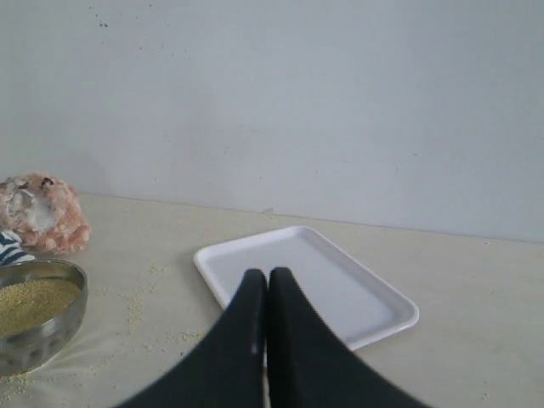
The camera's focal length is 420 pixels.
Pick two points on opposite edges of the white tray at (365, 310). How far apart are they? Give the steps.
True span ≈ 29.5 cm
Edge pixels: (204, 248), (418, 317)
Span in the image = √((418 − 204)² + (317 − 248)²) = 225 px
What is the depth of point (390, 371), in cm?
39.7
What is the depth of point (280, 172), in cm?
69.6
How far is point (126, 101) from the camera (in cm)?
72.0
